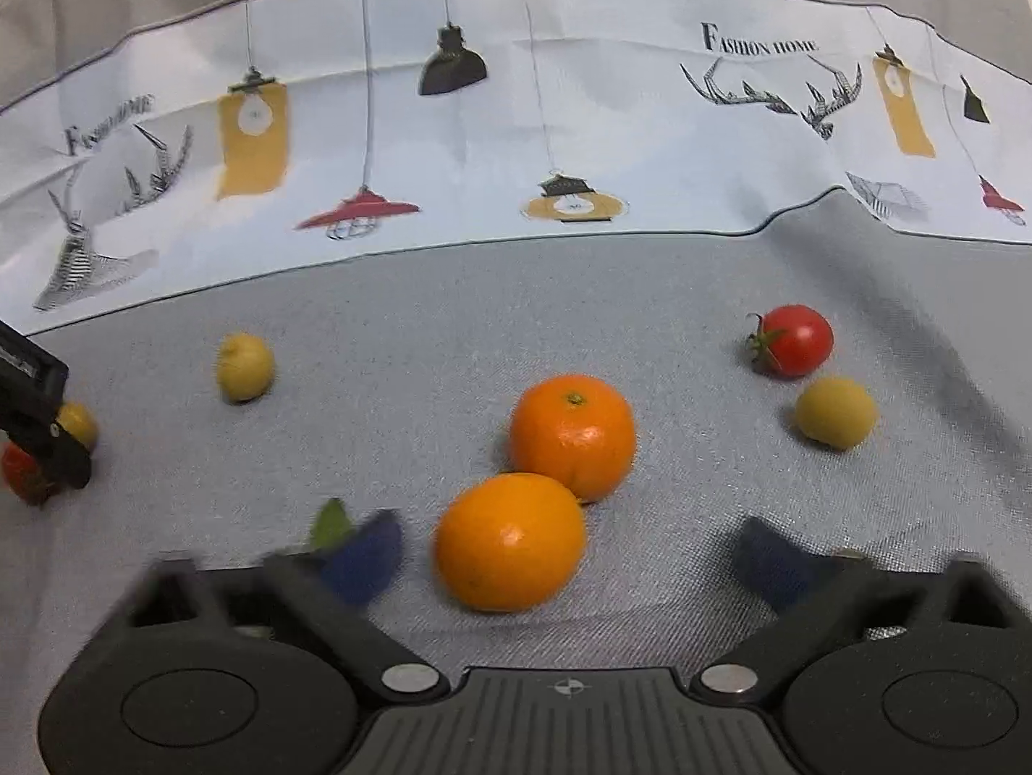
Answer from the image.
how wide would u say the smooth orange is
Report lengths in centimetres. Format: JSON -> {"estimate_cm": 3.8}
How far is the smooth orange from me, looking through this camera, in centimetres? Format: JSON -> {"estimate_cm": 12.2}
